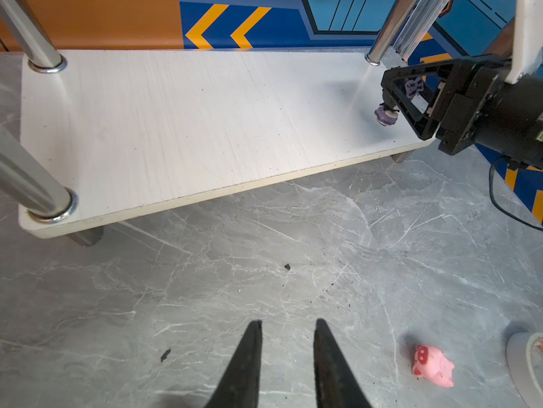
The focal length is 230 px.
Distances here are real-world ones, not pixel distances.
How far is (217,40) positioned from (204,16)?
1.81 inches

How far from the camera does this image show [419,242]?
343 mm

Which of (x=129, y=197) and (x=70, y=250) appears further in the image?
(x=70, y=250)

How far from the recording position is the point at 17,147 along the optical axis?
15.3 cm

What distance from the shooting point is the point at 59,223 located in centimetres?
19.6

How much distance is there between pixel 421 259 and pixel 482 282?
0.352ft

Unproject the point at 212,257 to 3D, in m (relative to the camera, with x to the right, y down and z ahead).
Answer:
(-0.065, 0.057, 0.273)

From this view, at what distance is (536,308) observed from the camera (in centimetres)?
33.7

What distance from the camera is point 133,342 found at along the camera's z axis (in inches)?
8.93

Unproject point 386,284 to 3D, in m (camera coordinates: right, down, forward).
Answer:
(0.153, 0.099, 0.303)

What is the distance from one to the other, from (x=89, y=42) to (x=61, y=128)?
245 mm

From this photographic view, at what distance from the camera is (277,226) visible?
1.002 ft

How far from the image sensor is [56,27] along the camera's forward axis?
0.354 m

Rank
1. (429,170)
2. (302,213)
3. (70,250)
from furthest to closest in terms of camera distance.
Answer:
1. (429,170)
2. (302,213)
3. (70,250)

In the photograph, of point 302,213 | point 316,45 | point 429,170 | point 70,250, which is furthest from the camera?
point 316,45

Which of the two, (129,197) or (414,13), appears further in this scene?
(414,13)

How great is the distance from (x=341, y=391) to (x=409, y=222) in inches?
13.99

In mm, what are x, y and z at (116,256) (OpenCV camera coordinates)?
(-157, 50, 254)

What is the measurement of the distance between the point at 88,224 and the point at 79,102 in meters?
0.123

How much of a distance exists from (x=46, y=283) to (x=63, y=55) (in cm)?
22.1

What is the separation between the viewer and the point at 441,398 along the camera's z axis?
0.845 feet

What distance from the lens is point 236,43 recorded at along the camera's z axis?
47.2 centimetres

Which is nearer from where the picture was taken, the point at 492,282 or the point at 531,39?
the point at 531,39
